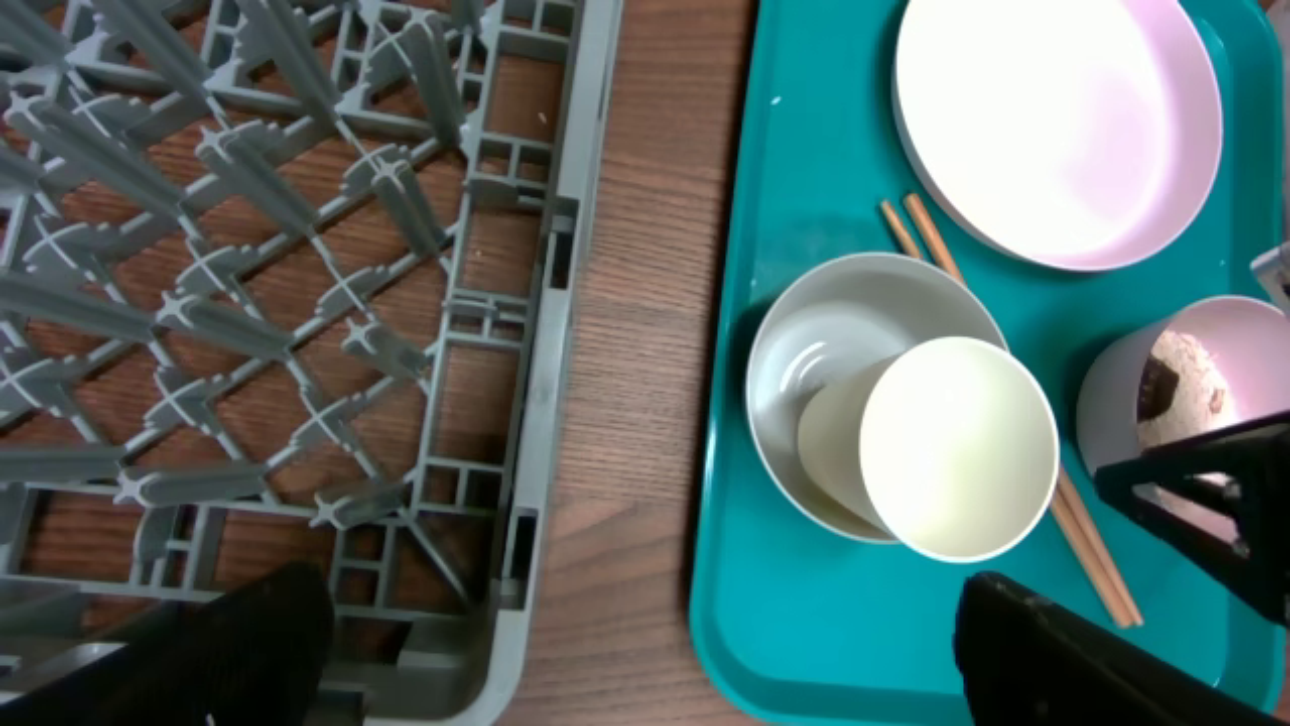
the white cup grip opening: 0.080 m
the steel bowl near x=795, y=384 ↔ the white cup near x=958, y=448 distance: 0.089 m
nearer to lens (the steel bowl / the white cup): the white cup
